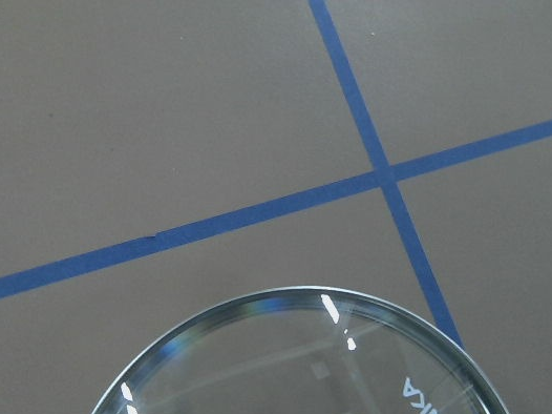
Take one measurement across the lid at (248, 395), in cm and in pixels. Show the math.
Physical size ~ 16.2 cm
Opposite edges: (104, 395), (496, 395)
Size in the image = 496 - 104 = 392 px
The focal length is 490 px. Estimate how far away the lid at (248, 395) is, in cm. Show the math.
Distance from the camera = focal length * physical size / size in the image = 490 * 16.2 / 392 = 20.2 cm
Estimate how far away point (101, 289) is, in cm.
24.4
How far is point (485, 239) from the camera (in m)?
0.28
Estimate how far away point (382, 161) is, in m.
0.28
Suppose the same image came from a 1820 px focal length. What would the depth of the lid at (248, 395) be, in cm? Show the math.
Distance from the camera = focal length * physical size / size in the image = 1820 * 16.2 / 392 = 75.2 cm
